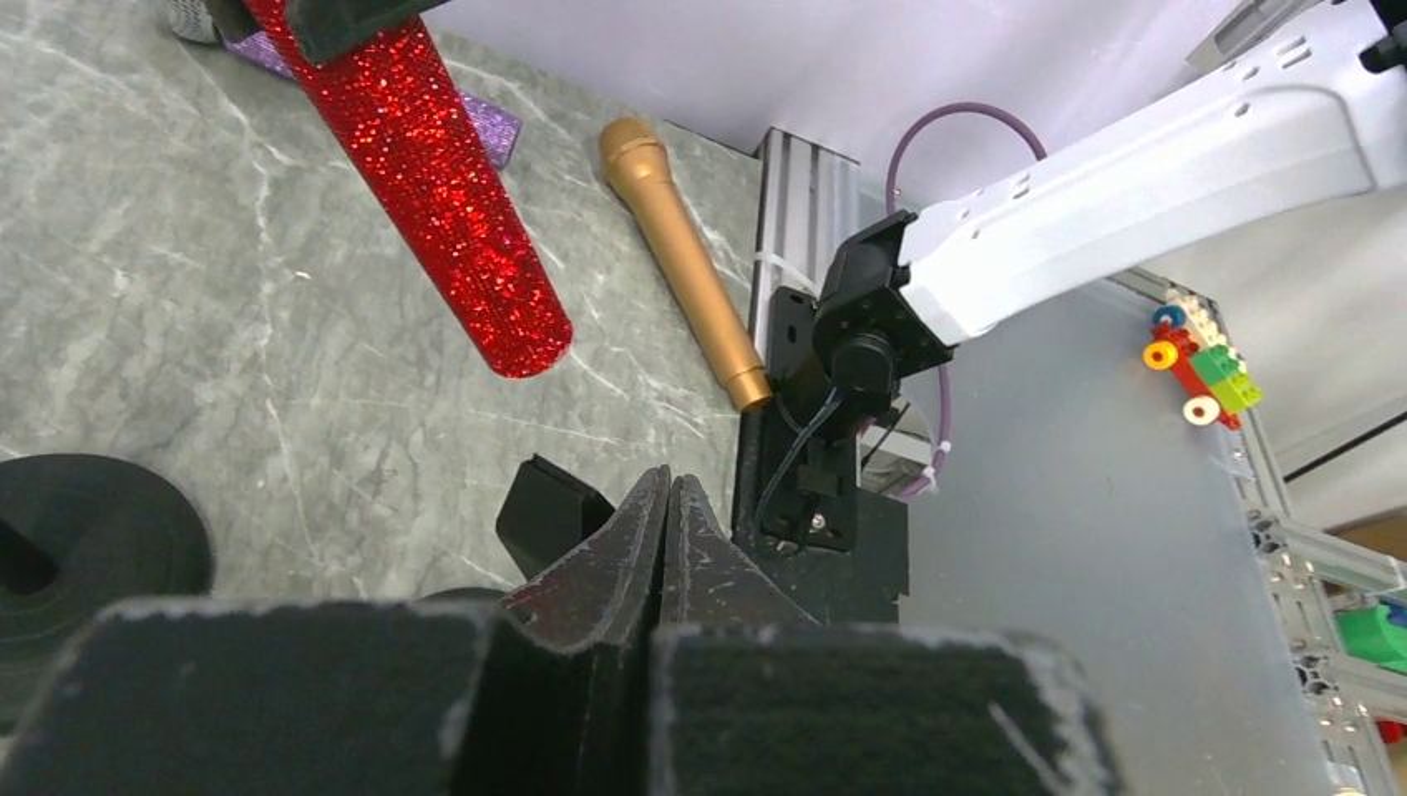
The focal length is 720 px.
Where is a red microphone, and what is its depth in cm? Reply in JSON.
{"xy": [384, 95], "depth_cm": 19.9}
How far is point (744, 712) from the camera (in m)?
0.03
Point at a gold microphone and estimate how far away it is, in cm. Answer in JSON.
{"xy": [632, 150], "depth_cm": 50.7}
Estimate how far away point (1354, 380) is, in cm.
105.2
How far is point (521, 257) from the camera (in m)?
0.26
